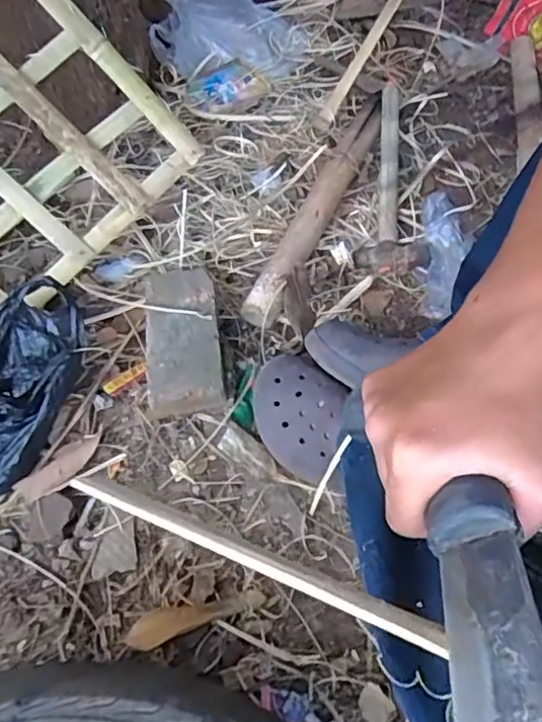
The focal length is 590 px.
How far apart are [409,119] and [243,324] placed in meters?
0.449

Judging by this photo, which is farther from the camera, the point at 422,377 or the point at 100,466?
the point at 100,466

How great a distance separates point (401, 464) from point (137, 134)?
2.624 ft

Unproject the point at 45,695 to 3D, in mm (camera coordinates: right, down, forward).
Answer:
(-141, 207, 401)

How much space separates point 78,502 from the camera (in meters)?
0.648

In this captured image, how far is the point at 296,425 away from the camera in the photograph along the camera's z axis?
2.067 feet

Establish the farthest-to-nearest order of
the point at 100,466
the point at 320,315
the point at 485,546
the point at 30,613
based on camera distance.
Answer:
1. the point at 320,315
2. the point at 100,466
3. the point at 30,613
4. the point at 485,546

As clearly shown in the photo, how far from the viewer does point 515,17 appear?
37.27 inches

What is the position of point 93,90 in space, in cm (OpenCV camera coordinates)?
(-26.4, -40.5, 84.6)

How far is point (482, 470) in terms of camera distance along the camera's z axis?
0.257 m

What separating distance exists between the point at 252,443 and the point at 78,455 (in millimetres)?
195

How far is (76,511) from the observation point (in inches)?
25.15

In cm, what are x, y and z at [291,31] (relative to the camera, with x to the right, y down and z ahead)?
(3.7, -60.4, 101.7)

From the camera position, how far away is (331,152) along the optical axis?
0.829 meters

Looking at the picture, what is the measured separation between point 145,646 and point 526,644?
44.2 centimetres

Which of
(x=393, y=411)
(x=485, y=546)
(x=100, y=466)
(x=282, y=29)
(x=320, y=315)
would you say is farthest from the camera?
(x=282, y=29)

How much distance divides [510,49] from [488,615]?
1.035 m

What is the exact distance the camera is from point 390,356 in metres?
0.614

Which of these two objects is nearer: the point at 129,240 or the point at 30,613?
the point at 30,613

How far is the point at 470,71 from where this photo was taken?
95.0 centimetres

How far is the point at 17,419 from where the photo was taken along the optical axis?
64.3cm

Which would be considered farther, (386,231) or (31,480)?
(386,231)

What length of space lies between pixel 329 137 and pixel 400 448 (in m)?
0.723
